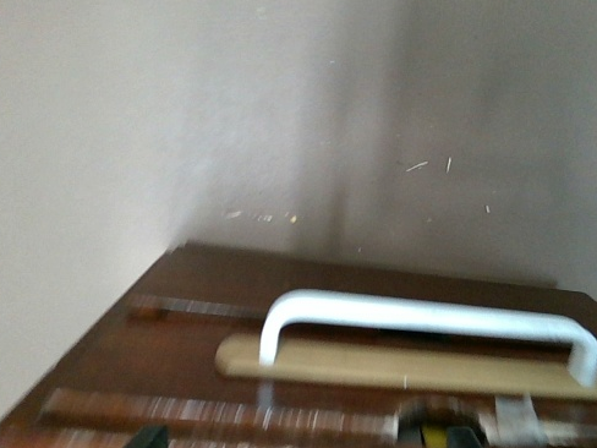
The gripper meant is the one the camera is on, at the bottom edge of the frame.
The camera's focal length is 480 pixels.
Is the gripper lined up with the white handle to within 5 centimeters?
yes
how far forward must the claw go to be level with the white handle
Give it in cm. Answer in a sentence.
It's 5.1 centimeters.
